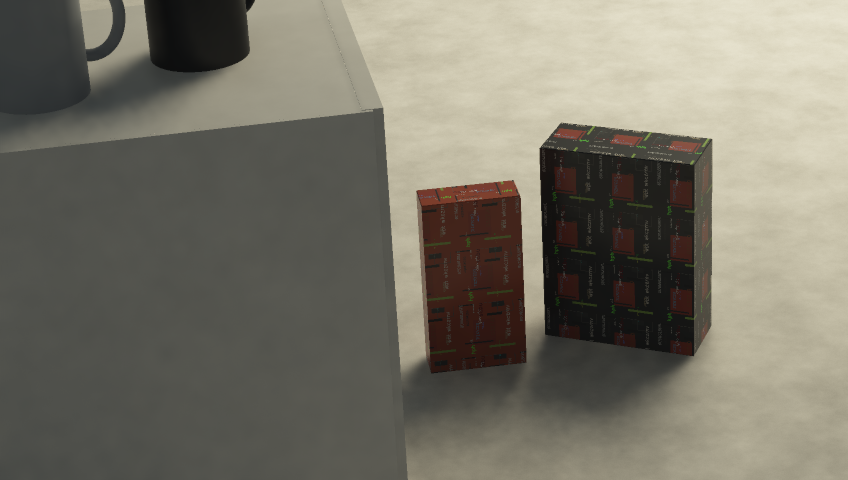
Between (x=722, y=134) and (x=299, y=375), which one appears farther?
(x=722, y=134)

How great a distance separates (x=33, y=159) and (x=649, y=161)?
0.704 m

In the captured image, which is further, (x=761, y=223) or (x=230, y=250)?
(x=761, y=223)

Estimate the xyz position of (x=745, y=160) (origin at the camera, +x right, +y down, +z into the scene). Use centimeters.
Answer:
(38.2, -9.5, 259.9)

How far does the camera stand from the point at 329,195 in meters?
1.670

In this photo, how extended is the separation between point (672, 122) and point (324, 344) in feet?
3.560

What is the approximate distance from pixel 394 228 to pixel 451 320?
1.131ft

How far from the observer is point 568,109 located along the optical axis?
2.767 m

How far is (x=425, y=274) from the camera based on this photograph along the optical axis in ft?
6.990

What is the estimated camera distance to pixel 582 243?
85.64 inches

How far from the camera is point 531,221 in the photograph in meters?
2.481

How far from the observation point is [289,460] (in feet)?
5.792

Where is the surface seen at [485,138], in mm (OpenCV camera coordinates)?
(76, -125, 2699)

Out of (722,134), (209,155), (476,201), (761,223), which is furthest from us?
(722,134)

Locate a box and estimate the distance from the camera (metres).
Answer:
[627, 237], 2.153 metres

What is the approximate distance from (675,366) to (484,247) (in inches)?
8.97

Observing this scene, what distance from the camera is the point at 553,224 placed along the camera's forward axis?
2.178 metres

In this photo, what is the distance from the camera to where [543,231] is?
2186mm
